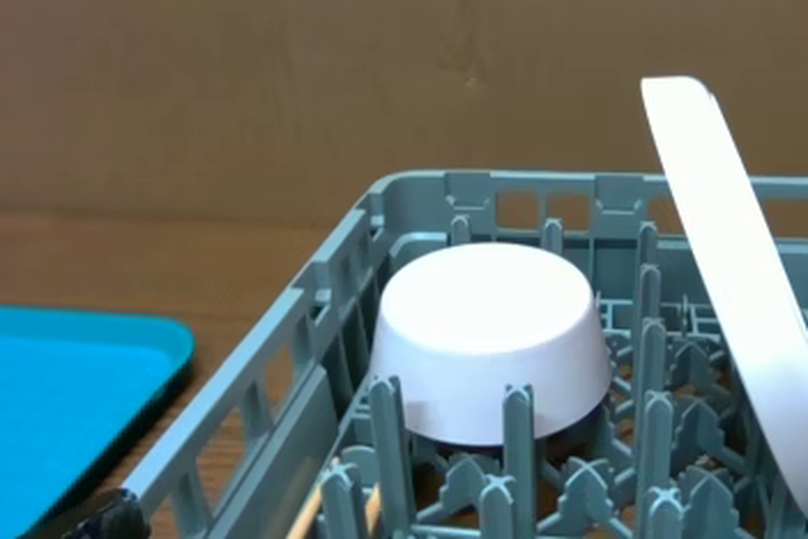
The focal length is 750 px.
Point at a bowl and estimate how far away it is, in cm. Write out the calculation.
Pixel: (491, 337)
Opposite edges: (372, 365), (598, 324)
Span in the image = √((598 − 372)² + (365 − 324)²) = 230 px
Physical span ≈ 10.5 cm
Depth = focal length × physical span ÷ span in the image = 750 × 10.5 ÷ 230 = 34.2 cm
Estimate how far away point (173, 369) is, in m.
0.443
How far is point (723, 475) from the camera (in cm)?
34.4
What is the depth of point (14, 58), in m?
0.657
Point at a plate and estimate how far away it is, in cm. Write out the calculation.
Pixel: (751, 298)
Opposite edges: (713, 304), (786, 276)
Span in the image = √((786 − 713)² + (304 − 276)²) = 78 px
Physical span ≈ 2.5 cm
Depth = focal length × physical span ÷ span in the image = 750 × 2.5 ÷ 78 = 24.0 cm
